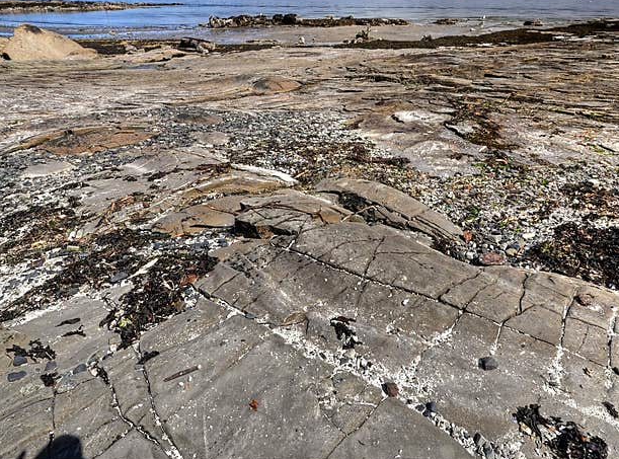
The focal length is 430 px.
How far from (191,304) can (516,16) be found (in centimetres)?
5986

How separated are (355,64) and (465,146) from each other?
40.9 feet

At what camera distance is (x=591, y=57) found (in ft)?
64.5

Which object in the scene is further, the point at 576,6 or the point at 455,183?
the point at 576,6

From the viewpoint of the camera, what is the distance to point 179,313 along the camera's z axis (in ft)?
14.5

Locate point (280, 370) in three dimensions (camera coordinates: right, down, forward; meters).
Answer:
(-0.25, 1.18, 3.72)

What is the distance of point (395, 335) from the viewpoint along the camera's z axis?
13.3 ft

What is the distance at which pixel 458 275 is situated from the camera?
4.72 m

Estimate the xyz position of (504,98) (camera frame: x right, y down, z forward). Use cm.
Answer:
(607, -410, 1315)

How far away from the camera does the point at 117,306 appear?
4577 mm

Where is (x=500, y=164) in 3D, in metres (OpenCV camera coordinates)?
(3.68, -1.26, 8.17)

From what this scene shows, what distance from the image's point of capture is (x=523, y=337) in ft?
13.0

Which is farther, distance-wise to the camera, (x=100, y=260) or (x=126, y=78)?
(x=126, y=78)

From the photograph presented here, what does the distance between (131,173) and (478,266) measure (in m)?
6.19

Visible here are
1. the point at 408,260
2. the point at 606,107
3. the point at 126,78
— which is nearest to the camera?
the point at 408,260

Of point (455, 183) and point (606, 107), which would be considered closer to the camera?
point (455, 183)

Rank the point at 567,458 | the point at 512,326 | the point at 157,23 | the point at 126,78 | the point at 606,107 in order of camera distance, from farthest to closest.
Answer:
the point at 157,23 → the point at 126,78 → the point at 606,107 → the point at 512,326 → the point at 567,458

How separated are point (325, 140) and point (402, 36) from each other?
25401mm

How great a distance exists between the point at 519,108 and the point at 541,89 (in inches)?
120

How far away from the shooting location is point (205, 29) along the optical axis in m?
42.8

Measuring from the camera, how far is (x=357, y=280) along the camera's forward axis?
15.2 feet

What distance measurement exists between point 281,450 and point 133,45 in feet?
106

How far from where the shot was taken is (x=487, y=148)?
9040mm
